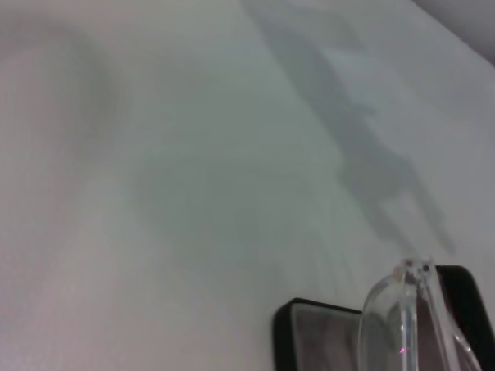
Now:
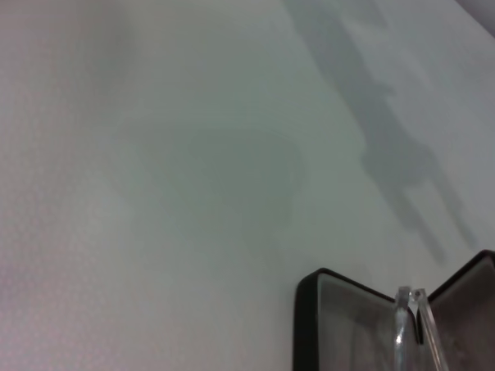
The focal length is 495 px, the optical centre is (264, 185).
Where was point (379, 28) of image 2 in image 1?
[358, 52]
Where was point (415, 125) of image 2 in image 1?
[394, 142]
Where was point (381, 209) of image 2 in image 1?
[358, 224]
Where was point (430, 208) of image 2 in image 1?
[409, 221]
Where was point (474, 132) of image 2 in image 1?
[457, 145]
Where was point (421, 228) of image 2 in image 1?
[399, 240]
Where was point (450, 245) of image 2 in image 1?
[429, 255]
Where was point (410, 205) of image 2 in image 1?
[388, 218]
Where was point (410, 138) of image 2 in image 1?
[388, 155]
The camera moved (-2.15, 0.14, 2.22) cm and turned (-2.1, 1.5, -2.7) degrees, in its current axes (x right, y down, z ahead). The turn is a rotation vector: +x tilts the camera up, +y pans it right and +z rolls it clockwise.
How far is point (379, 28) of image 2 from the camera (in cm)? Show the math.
Match in image 1: (358, 52)
Lens distortion: small
With the camera's turn undone = (358, 52) rotated by (2.1, -1.5, 2.7) degrees = (352, 37)
Shift in x = 352 - 379 = -27 px
Pixels from centre = 352 - 264 = 88 px
Depth = (focal length * move right - pixels from centre * move ahead) / shift = (495 * (-2.15) - 88 * 2.22) / (-27) = (-1064.25 - 195.36) / (-27) = -1259.61 / (-27) = 46.7 cm
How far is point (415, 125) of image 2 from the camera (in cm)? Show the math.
Match in image 1: (394, 142)
Lens distortion: small
With the camera's turn undone = (394, 142) rotated by (2.1, -1.5, 2.7) degrees = (383, 130)
Shift in x = 383 - 415 = -32 px
Pixels from centre = 383 - 264 = 119 px
Depth = (focal length * move right - pixels from centre * move ahead) / shift = (495 * (-2.15) - 119 * 2.22) / (-32) = (-1064.25 - 264.18) / (-32) = -1328.43 / (-32) = 41.5 cm
